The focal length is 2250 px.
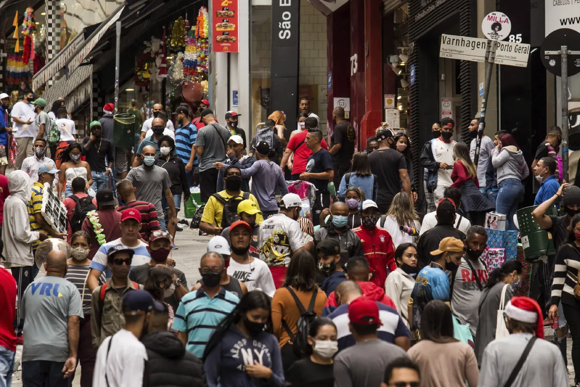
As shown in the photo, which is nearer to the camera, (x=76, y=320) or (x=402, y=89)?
(x=76, y=320)

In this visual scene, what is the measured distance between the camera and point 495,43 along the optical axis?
2506 centimetres

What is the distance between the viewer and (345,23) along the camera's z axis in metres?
53.3

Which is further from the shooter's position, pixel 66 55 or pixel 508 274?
pixel 66 55

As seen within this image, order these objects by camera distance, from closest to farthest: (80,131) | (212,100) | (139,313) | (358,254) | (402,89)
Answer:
(139,313) → (358,254) → (402,89) → (212,100) → (80,131)

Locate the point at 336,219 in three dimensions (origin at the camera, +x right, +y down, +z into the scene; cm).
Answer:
(42, 23, 2004)

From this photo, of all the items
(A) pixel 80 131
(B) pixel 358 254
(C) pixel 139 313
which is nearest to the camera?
(C) pixel 139 313

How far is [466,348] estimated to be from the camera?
512 inches

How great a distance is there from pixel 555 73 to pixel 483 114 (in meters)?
3.42

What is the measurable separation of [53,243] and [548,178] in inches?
241

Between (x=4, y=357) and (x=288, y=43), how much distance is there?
37.6 m

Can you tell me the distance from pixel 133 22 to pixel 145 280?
47.8m

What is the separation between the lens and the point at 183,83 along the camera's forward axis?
199ft

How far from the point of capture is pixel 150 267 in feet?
56.2

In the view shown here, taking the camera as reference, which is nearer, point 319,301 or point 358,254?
point 319,301

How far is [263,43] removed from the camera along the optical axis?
57131 millimetres

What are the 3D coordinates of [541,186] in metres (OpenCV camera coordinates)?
(2.68, -0.08, 23.94)

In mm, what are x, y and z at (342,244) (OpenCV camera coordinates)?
(465, 448, 19919)

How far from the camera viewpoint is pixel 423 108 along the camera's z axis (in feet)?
141

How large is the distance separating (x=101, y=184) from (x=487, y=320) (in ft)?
57.4

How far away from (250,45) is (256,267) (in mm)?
39563

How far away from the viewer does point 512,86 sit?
32387 mm

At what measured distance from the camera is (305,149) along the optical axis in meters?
31.6
